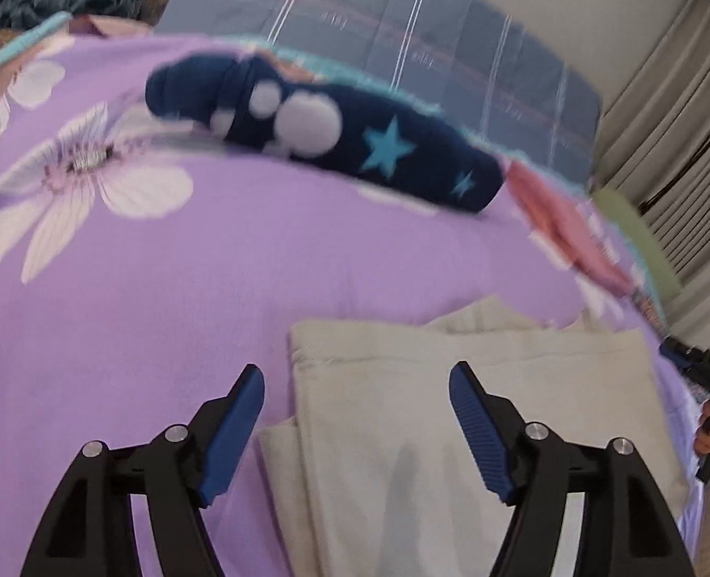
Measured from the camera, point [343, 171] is 30 cm away.
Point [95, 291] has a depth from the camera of 13 cm.
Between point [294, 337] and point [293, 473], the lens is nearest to point [293, 473].
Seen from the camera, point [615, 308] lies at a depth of 36 cm.
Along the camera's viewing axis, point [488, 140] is 83 cm out.
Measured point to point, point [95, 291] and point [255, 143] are 20 cm apart.
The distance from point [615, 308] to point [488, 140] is 66 cm.
